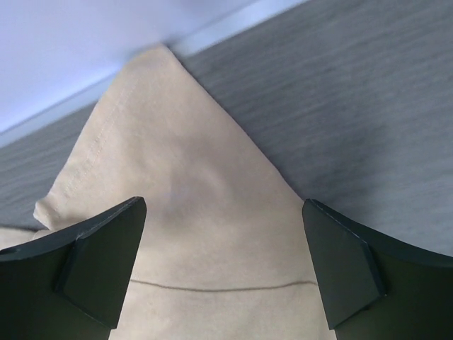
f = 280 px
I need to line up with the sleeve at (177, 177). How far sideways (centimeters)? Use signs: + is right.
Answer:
-3.0
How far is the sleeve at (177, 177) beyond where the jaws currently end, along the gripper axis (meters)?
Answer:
0.031
